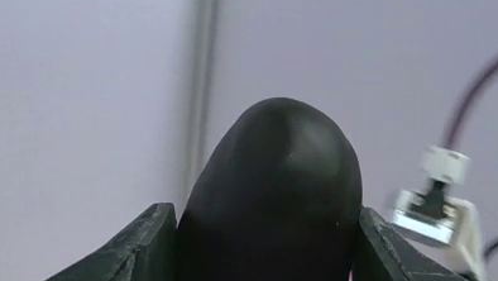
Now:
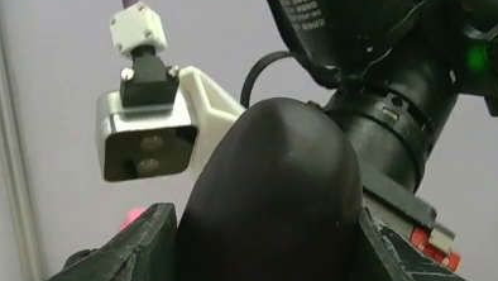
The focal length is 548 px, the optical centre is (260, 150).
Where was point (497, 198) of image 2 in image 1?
out of view
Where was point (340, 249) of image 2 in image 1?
on the gripper
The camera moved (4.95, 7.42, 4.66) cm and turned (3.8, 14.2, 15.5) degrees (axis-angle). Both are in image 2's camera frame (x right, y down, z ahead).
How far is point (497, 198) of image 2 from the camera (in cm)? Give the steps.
Same point in image 1: out of view, so can't triangulate
Depth ≈ 73.5 cm
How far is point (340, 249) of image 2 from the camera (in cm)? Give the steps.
Same point in image 1: it moves with the camera, so can't triangulate
Depth ≈ 13.0 cm
